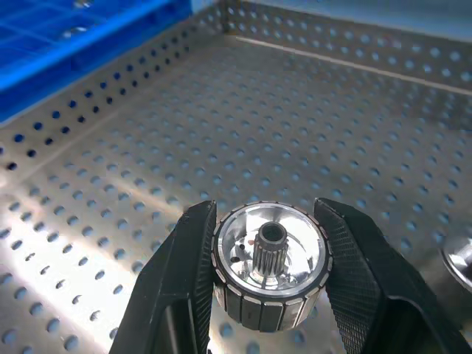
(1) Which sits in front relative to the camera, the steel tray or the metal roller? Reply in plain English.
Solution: Of the two, the steel tray and the metal roller, the one nearest the camera is the metal roller.
